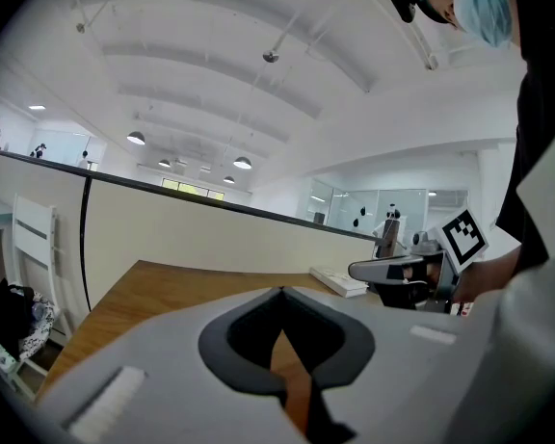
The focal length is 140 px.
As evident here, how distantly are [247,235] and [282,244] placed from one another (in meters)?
0.181

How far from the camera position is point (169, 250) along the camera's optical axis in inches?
18.58

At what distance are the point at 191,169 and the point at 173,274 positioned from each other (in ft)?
20.270

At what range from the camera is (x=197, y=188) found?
5398mm

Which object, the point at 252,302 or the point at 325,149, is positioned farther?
the point at 325,149

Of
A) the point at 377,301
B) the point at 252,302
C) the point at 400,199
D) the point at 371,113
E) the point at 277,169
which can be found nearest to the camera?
the point at 252,302

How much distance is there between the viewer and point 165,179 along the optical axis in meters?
4.922

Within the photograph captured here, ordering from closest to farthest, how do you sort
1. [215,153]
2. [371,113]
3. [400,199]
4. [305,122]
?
[371,113]
[400,199]
[305,122]
[215,153]

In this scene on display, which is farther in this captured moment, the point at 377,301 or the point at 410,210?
the point at 410,210

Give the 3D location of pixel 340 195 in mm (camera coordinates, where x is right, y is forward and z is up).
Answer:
(2143, 4624, 881)

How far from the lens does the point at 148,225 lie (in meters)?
0.430

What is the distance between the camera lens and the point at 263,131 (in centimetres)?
390.3

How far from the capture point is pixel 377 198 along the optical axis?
3.573 metres

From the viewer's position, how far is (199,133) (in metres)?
4.070

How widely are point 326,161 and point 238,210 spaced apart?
275.9 centimetres

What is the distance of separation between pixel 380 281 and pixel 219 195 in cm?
627.9

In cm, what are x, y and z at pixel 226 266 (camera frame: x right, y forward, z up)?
(-21.1, 57.9, -18.6)

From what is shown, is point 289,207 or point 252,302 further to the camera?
point 289,207

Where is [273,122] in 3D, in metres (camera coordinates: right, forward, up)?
(-0.136, 3.570, 2.785)

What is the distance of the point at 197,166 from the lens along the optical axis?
208.75 inches

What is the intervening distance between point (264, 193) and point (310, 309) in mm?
5683

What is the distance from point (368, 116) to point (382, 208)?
8.149 ft

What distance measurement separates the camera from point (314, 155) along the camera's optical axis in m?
3.142
